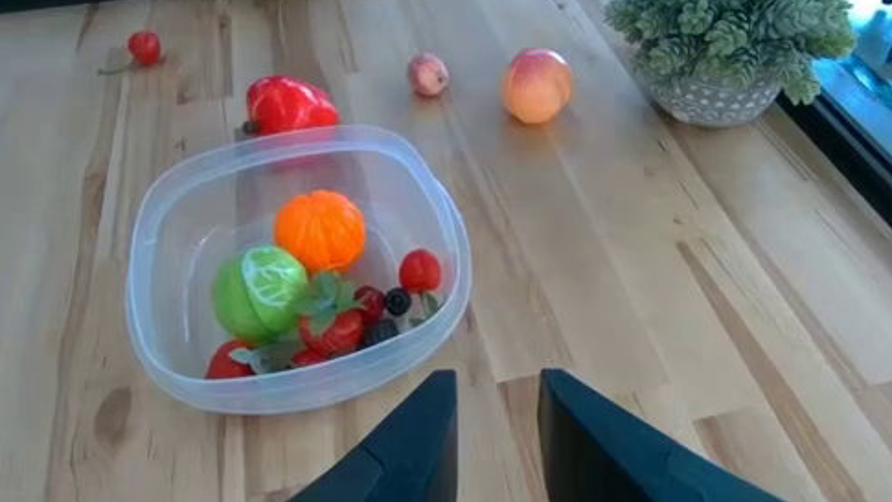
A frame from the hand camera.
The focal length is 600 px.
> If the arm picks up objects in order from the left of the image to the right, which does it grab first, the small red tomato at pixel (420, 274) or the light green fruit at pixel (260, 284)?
the light green fruit
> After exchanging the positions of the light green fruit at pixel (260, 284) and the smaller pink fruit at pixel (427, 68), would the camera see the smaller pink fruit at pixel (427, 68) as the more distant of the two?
no
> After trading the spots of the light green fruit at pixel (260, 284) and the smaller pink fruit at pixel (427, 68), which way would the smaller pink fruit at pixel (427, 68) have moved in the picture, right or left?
left
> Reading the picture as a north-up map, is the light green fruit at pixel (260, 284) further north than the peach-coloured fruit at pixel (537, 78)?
no
